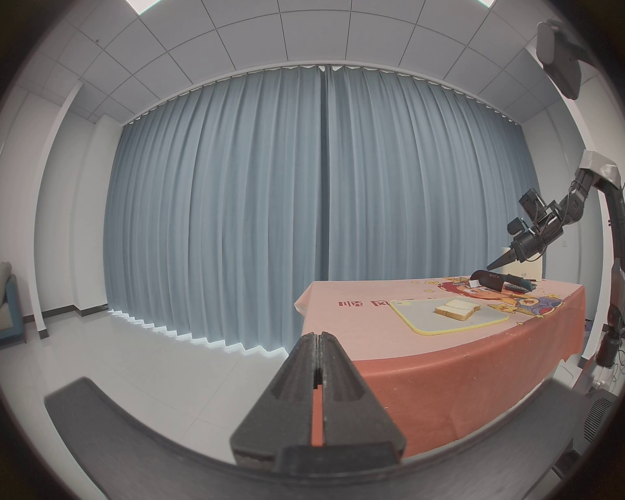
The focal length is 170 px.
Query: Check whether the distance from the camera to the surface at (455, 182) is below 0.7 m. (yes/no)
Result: no
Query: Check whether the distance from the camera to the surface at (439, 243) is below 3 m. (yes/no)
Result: yes
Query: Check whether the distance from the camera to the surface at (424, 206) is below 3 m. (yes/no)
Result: yes
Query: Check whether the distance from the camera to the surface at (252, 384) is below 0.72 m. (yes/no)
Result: no
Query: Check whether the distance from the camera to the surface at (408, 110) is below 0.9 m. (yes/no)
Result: no
